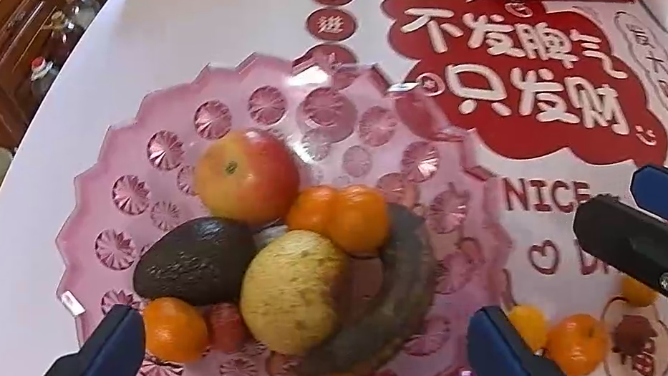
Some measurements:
Input: To stop the dark banana at <397, 281> from being pushed sideways into the avocado at <193, 259>, which side of the dark banana at <397, 281> should a stopper go on, left or right, as the camera sees it?
Output: left
Input: If you cut the picture in two and binned the half with the part of the pink fruit tray at <161, 152>, which half, left or right, did you bin?
Output: left
Input: Would the small mandarin at <175, 331> be cut away before the middle if you cropped the photo bit by bit from its left side?
Output: yes
Input: Placing cropped thumbnails of the dark banana at <397, 281> and the avocado at <193, 259> side by side in their original left-to-right order, which would be at the left end, the avocado at <193, 259> or the dark banana at <397, 281>?
Output: the avocado
Input: If one arm comes in from the left edge of the photo and another from the right, which arm is farther from the small mandarin at <175, 331>, right or left?
Output: right
